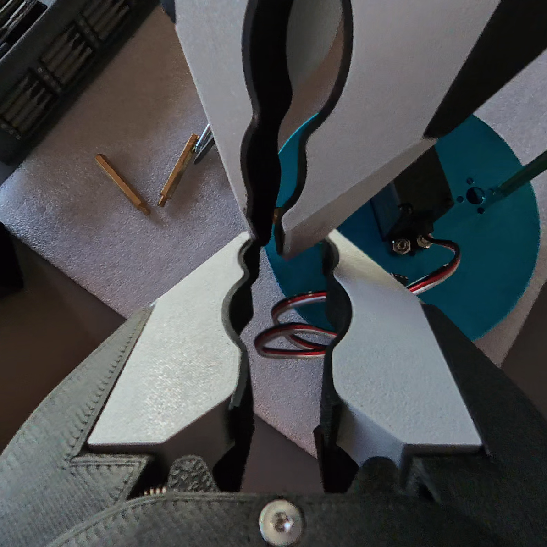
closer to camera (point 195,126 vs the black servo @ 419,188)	the black servo @ 419,188
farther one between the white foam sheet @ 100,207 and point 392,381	the white foam sheet @ 100,207
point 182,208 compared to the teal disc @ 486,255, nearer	the teal disc @ 486,255
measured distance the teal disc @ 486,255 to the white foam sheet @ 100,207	20.1 cm
